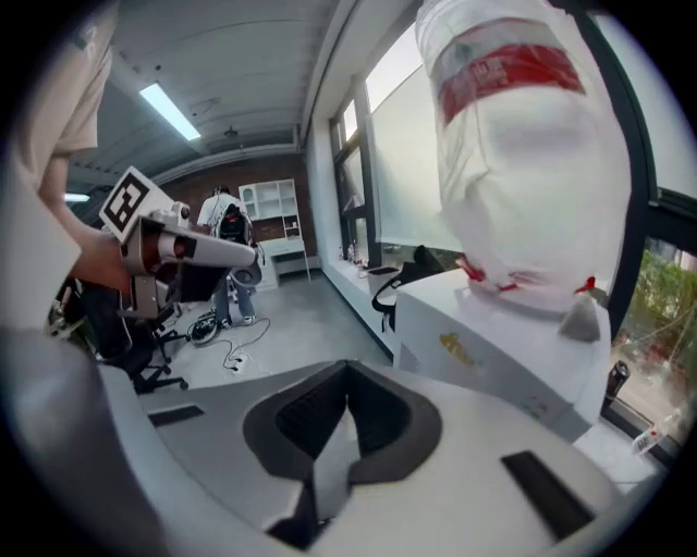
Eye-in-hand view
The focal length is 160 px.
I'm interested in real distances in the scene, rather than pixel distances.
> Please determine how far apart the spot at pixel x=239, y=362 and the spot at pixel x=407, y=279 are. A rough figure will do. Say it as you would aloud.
One hundred forty-seven centimetres.
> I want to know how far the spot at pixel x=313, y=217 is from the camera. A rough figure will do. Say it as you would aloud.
Three hundred thirteen centimetres.
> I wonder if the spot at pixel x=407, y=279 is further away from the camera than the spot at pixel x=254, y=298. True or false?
False.
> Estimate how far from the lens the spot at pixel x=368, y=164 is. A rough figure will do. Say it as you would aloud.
One hundred forty centimetres.
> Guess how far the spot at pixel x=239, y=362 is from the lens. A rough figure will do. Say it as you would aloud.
One hundred seventeen centimetres.
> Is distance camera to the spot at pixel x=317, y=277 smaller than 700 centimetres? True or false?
True.
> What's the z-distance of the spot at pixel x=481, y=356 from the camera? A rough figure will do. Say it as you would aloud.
Thirteen centimetres.
